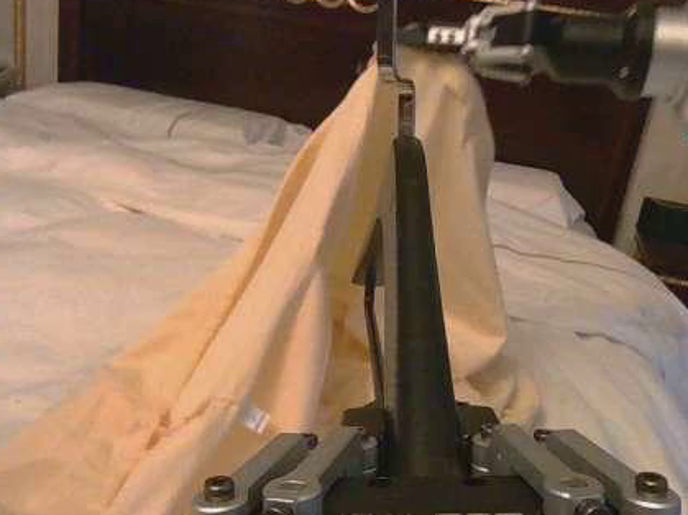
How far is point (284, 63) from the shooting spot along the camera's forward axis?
6.748ft

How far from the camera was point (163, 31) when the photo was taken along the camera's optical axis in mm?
2167

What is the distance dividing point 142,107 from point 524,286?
1.367 metres

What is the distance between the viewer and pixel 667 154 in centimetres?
177.8

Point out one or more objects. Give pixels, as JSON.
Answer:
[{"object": "black hanger", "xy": [417, 296]}, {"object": "shirt", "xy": [247, 363]}]

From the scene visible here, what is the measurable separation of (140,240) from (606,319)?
640 millimetres

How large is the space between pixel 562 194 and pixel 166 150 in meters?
0.955

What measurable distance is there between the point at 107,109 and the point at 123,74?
0.456m

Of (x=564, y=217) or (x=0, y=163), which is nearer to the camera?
(x=0, y=163)

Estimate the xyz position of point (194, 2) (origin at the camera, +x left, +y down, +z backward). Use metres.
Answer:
(0.475, -0.815, -2.106)

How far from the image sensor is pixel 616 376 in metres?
0.717

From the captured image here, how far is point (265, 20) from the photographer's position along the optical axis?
6.697 feet

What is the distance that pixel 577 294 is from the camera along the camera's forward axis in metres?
0.885

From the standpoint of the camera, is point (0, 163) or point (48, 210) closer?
point (48, 210)

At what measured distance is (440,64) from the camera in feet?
1.610

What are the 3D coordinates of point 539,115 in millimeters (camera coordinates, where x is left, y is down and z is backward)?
(-561, -407, -1836)

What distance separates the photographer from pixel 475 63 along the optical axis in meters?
0.483

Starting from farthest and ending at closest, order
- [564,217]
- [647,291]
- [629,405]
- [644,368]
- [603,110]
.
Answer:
[603,110], [564,217], [647,291], [644,368], [629,405]
